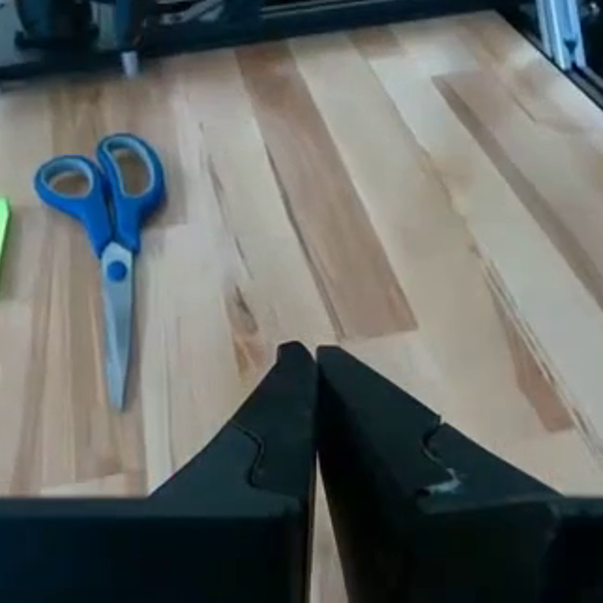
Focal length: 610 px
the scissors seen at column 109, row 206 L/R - left
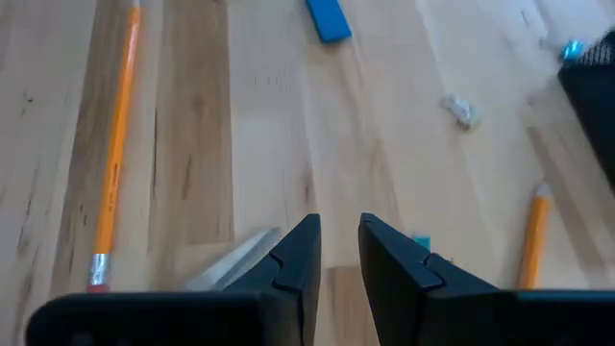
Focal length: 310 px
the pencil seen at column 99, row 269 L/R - left
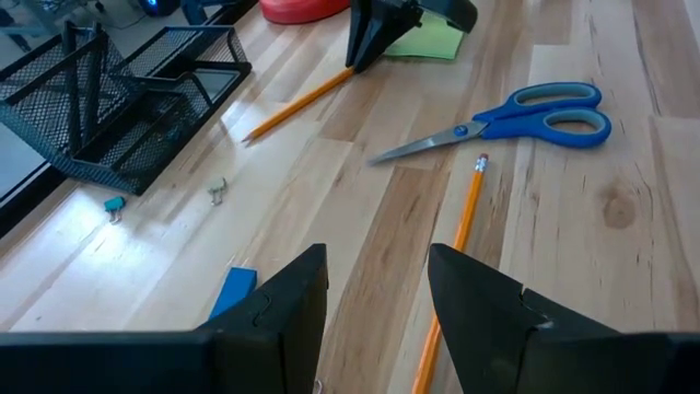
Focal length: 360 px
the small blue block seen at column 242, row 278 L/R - left
